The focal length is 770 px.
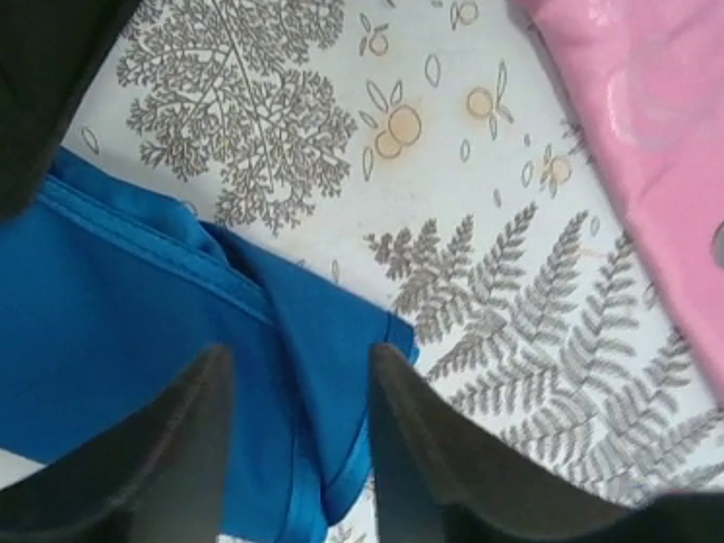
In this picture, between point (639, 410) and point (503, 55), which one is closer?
point (503, 55)

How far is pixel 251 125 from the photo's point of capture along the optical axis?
215 mm

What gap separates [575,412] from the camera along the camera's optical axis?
259 millimetres

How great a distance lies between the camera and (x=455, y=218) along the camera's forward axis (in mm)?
236

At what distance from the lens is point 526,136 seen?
236 mm

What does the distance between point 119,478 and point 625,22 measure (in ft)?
0.641

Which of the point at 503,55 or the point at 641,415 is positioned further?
the point at 641,415

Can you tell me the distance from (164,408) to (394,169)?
5.42 inches

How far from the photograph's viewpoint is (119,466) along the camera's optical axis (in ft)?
0.276

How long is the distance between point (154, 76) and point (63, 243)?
0.172ft

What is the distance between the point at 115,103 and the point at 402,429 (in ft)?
0.473

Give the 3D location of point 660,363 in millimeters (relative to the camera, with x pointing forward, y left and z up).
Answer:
(264, -100, -31)

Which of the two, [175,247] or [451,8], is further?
[451,8]

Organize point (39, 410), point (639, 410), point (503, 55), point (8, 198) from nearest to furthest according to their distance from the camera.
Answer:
point (8, 198) → point (39, 410) → point (503, 55) → point (639, 410)

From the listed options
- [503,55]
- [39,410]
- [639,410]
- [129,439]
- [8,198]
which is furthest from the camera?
[639,410]

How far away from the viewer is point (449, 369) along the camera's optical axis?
9.64 inches

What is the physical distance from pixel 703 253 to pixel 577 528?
8.29 inches

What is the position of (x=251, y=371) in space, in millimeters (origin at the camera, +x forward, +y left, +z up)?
(208, 31, -27)

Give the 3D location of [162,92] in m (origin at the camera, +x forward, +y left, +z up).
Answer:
(0.207, 0.055, 0.050)

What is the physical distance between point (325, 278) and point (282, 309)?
23 millimetres

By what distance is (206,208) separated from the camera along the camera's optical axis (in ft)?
0.709

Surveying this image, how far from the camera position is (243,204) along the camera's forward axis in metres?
0.219

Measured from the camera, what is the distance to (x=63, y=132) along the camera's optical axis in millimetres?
176
